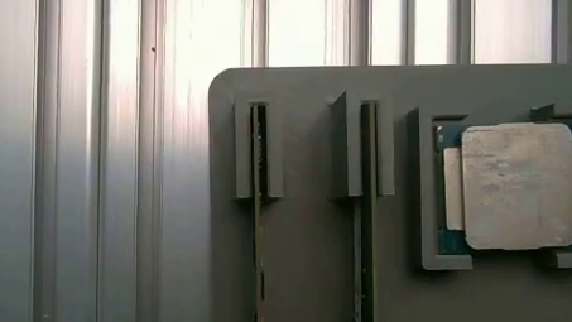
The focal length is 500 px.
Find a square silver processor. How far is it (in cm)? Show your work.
Location: (522, 168)
Endpoints: (521, 123), (526, 249)
Span in the image = sqrt((526 - 521)^2 + (249 - 123)^2) = 126 px
Physical span: about 4.3 cm
Depth = focal length * physical span / span in the image = 500 * 4.3 / 126 = 17.1 cm
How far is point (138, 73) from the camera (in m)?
0.193
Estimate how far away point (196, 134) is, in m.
0.191
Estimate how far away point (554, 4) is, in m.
0.193
